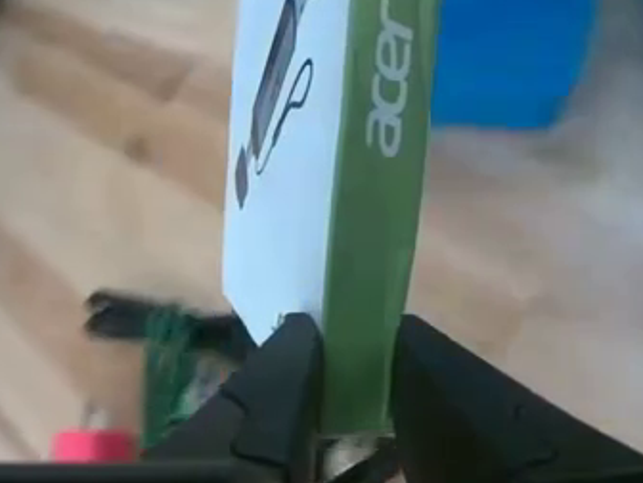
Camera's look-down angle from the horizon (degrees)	59
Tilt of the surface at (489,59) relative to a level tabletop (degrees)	1
